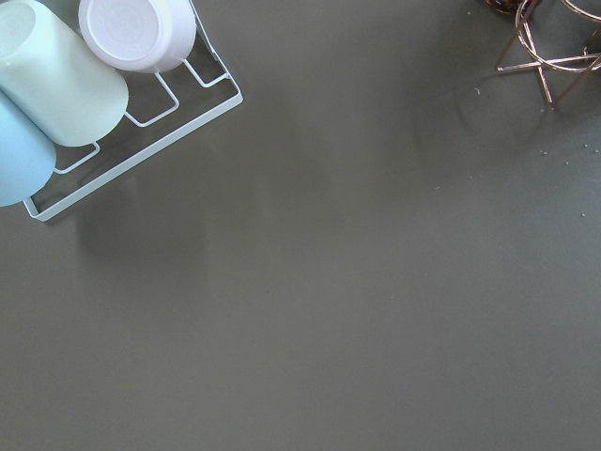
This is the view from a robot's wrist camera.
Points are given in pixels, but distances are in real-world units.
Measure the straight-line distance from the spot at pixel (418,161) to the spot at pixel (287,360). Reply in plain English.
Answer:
Around 213 millimetres.
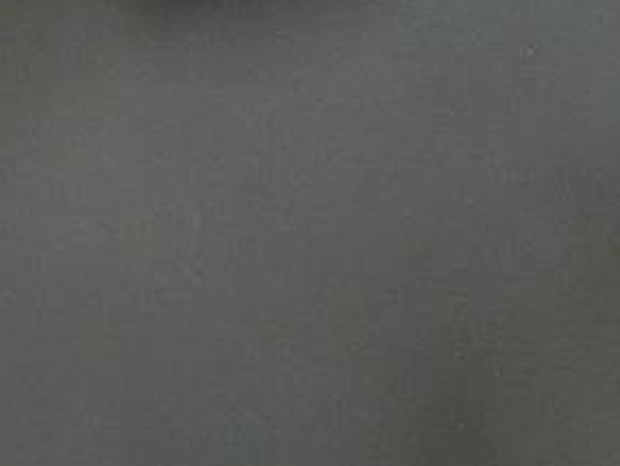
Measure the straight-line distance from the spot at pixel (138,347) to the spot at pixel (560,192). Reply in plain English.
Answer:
Around 155 millimetres.
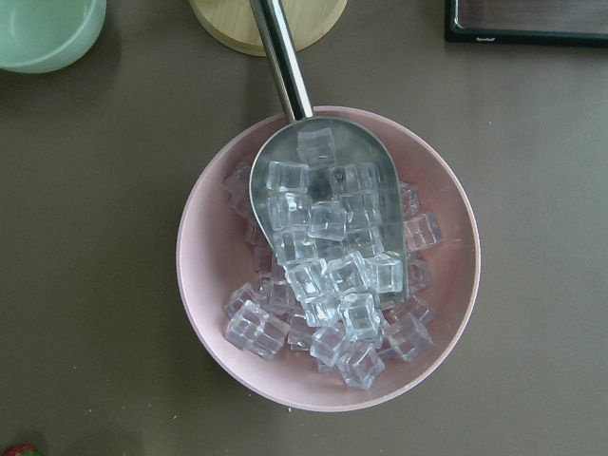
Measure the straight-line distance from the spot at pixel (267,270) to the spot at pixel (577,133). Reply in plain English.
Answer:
Around 297 millimetres.
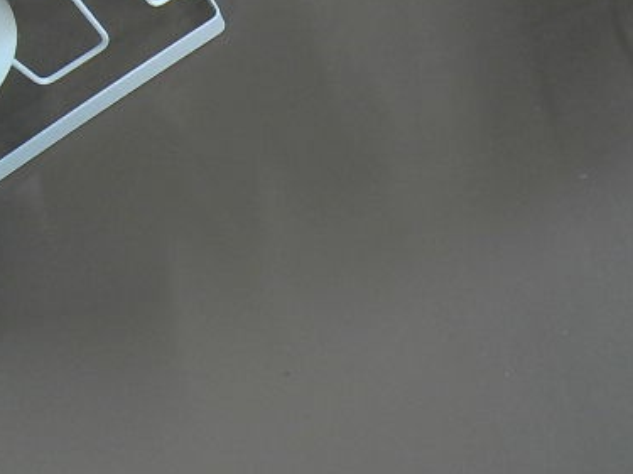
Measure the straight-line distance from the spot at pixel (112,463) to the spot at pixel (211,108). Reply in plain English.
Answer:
Around 190 millimetres.
